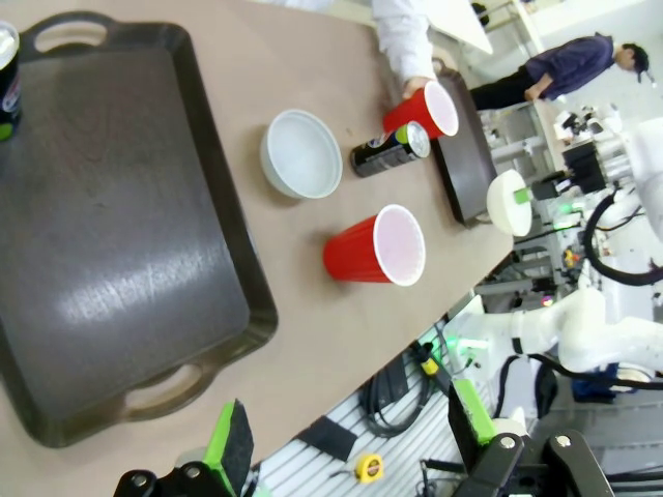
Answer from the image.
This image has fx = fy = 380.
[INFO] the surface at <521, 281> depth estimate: 244.7 cm
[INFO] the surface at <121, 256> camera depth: 31.9 cm
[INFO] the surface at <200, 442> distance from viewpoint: 34.2 cm
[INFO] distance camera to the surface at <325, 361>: 47.1 cm
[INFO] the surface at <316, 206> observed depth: 50.1 cm
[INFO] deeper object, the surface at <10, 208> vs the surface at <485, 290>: the surface at <485, 290>
